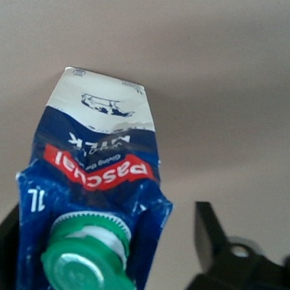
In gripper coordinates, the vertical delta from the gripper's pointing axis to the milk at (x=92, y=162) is 2.8cm up.
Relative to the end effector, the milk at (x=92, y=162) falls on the left.
